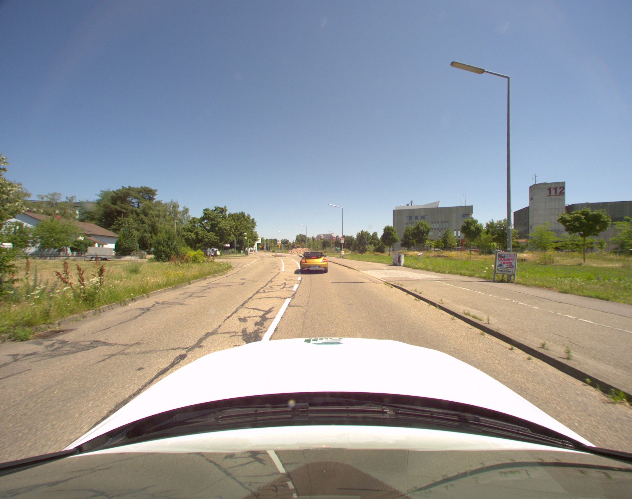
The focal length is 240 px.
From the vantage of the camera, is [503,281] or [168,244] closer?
[503,281]

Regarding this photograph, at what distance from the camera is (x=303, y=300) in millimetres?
7137

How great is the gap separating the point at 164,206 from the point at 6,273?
80.8 meters

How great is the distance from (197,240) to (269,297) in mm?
41930

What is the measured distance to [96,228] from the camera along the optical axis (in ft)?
182

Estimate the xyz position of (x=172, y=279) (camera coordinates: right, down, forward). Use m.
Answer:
(-6.59, 1.38, 10.56)

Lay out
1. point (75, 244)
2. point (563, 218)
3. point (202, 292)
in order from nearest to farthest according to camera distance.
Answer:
point (202, 292), point (563, 218), point (75, 244)

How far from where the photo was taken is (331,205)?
38944 millimetres

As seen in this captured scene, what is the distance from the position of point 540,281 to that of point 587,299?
98.0 inches

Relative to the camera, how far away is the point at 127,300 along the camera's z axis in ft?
23.9

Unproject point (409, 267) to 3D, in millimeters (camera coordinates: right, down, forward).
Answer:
(6503, 1427, 17270)

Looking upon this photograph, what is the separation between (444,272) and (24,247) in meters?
17.0

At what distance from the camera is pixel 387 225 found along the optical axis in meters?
54.7

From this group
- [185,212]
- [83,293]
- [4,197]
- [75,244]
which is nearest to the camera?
[83,293]

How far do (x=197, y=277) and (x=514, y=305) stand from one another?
13.0 metres

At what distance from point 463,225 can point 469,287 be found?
27221 mm

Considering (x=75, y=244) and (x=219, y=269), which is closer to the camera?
(x=219, y=269)

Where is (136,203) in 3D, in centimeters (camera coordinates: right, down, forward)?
(-5553, -1330, 7150)

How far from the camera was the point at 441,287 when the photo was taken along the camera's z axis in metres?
8.50

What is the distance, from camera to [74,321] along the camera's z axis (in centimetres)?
563

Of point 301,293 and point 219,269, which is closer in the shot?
point 301,293

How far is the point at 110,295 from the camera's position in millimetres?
7038

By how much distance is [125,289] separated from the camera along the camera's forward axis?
26.8 ft
